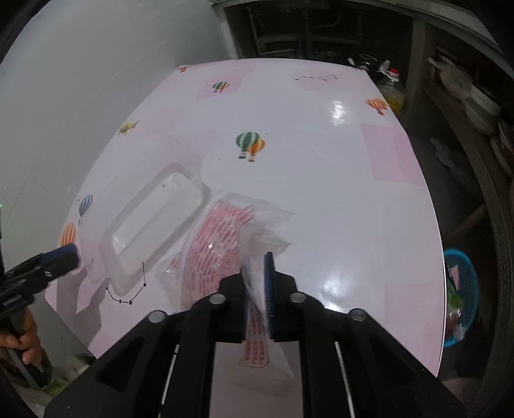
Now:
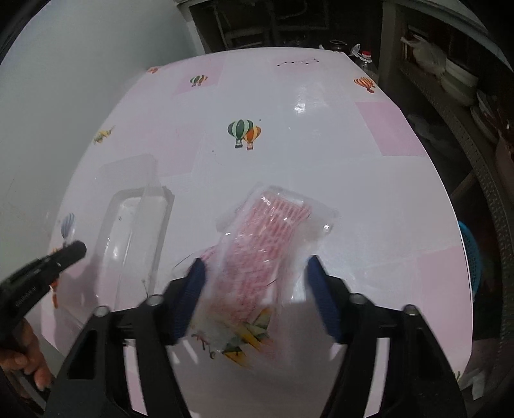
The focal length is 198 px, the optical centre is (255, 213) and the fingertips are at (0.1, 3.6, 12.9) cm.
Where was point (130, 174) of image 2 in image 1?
[147, 168]
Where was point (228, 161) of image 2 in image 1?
[230, 170]
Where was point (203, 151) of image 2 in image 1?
[212, 157]
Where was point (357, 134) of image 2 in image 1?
[354, 157]
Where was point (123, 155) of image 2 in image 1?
[143, 150]
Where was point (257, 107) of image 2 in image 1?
[269, 119]
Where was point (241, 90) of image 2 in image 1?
[257, 102]
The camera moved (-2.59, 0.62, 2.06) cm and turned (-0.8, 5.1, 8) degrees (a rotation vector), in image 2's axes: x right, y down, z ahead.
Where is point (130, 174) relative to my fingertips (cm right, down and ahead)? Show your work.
Same point in image 1: (147, 168)
Lens distortion: too large to triangulate
Estimated depth ≈ 21.5 cm
Right of the camera ≈ -16.0 cm
Down from the camera ≈ -5.0 cm
From the fingertips = (right, down, depth) - fingertips = (-16.0, -5.0, 21.5) - (0.1, 3.6, 12.9) = (-16.1, -8.6, 8.6) cm
Is that point where the fingertips would close? no
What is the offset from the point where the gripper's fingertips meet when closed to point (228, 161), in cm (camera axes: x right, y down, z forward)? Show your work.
Same point in image 1: (230, 170)
Lens distortion: small
Corrected for the turn = (230, 170) rotated by (0.8, -5.1, -8) degrees = (206, 172)
Disparity in x = 206 - 228 = -22 px
Pixels from centre = 206 - 255 = -49 px
Depth = (focal length * move right - pixels from centre * move ahead) / disparity = (198 * (-2.59) - (-49) * 2.06) / (-22) = (-512.82 - (-100.94)) / (-22) = -411.88 / (-22) = 18.7 cm
Right of the camera ≈ -2.6 cm
Down from the camera ≈ -5.1 cm
From the fingertips = (right, down, depth) - fingertips = (-2.6, -5.1, 18.7) - (0.1, 3.6, 12.9) = (-2.7, -8.7, 5.8) cm
Is that point where the fingertips would close? no
